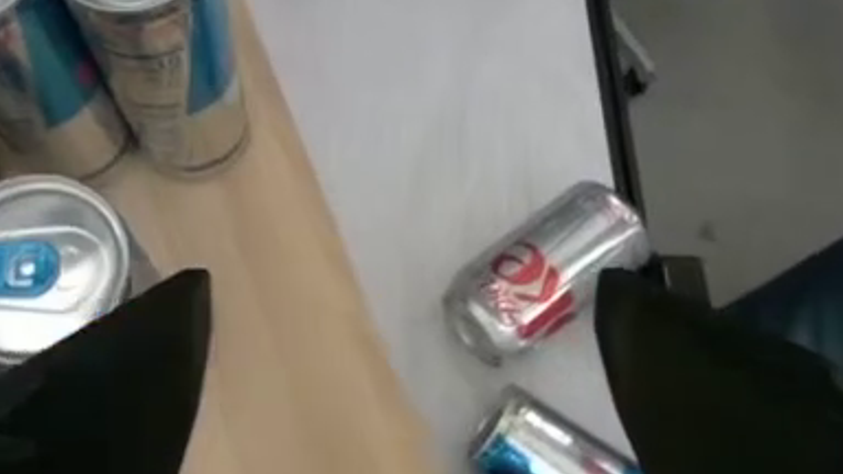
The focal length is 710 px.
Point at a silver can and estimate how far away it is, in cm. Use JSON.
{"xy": [523, 288], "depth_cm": 40.6}
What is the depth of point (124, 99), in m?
0.27
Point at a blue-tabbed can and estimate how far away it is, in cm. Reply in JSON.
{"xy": [532, 450], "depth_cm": 38.4}
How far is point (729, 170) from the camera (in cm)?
140.1
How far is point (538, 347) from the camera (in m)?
0.45
